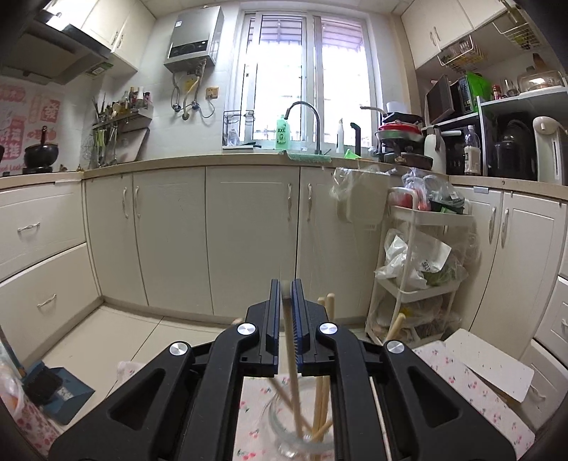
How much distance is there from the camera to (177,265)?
0.89 metres

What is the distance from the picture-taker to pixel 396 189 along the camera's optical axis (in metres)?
0.71

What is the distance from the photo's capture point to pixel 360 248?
864 millimetres

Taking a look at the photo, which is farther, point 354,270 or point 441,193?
point 354,270

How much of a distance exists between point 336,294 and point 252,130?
3.857 ft

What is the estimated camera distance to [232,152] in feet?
4.36

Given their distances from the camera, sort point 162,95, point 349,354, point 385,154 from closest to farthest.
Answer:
point 349,354, point 385,154, point 162,95

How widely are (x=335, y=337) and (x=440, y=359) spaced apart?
1.112 feet

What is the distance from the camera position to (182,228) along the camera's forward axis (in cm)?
85.7

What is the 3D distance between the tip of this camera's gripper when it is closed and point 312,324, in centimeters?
4.7

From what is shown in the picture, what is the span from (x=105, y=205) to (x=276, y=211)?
0.85 metres

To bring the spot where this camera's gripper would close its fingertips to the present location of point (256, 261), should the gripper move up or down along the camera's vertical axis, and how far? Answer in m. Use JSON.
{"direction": "down", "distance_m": 0.095}

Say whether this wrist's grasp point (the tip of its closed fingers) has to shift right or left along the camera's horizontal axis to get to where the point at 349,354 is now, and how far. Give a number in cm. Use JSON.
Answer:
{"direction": "right", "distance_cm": 2.3}

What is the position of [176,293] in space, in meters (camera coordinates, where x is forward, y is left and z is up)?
(0.928, 0.504, -0.301)

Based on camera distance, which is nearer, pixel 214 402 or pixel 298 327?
pixel 214 402

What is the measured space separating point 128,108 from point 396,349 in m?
1.75

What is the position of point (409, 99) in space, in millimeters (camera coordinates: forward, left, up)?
(1180, -920, 953)

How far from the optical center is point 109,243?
2.824 ft

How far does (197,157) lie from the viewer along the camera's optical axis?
796 mm

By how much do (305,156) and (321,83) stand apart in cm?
99.8

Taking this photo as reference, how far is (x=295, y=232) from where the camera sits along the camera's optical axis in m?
0.87

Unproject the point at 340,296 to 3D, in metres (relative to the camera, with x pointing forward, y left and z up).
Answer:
(0.926, -0.262, -0.299)

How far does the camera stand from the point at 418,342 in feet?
2.37

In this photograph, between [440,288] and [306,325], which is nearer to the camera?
[306,325]

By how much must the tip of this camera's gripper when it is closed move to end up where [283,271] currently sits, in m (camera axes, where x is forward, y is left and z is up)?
(0.776, -0.006, -0.139)

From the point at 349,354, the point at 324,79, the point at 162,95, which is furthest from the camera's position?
the point at 324,79

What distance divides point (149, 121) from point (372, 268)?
66.42 inches
